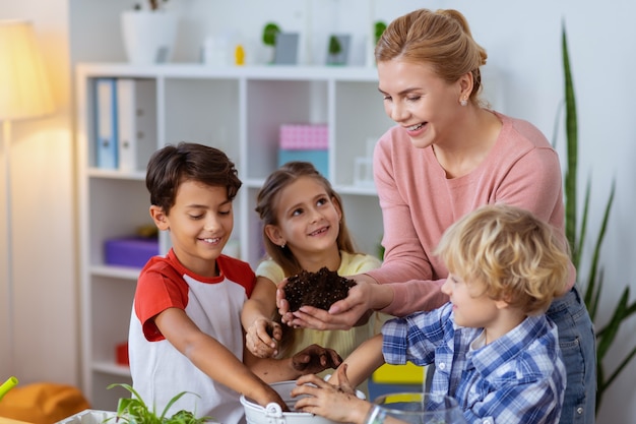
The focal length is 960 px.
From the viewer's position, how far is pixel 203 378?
192 cm

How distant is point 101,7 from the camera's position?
404 centimetres

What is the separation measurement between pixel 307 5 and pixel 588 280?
154 centimetres

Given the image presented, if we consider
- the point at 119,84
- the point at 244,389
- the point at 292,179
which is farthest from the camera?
the point at 119,84

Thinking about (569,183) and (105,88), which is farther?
(105,88)

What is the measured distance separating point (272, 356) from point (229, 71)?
189 centimetres

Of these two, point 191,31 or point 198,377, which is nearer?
point 198,377

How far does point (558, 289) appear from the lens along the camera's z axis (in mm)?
1614

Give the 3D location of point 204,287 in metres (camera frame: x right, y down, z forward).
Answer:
(-0.24, 0.16, 2.03)

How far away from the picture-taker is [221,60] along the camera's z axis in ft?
12.5

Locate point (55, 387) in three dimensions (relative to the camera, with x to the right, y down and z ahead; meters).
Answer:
(-1.05, 0.70, 3.84)

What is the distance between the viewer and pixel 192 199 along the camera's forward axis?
2004 mm

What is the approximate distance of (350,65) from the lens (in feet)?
12.5

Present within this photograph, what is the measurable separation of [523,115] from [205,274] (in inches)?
72.9

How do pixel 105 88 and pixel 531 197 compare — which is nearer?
pixel 531 197

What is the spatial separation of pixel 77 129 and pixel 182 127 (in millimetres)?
459

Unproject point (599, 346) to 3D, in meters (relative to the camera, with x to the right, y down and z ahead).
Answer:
(0.98, 0.47, 3.34)

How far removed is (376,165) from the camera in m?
2.13

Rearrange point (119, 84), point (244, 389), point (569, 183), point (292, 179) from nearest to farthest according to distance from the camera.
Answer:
point (244, 389) → point (292, 179) → point (569, 183) → point (119, 84)

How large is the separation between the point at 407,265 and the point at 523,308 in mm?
451

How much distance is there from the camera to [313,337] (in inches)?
87.2

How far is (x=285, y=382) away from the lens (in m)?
1.72

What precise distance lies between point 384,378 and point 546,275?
80.7 inches
